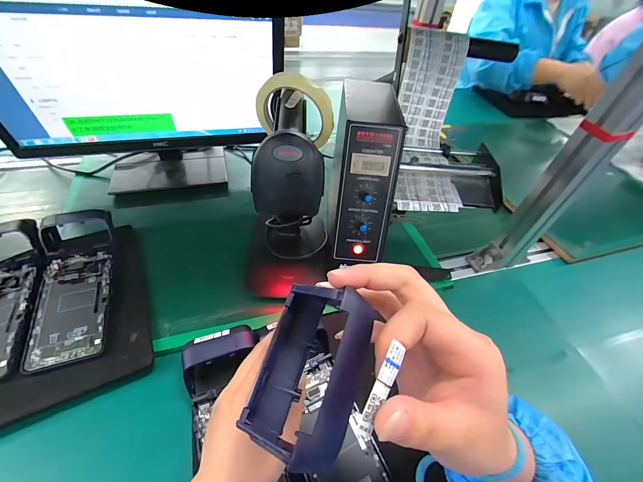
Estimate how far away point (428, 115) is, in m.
0.39
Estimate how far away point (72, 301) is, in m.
0.36
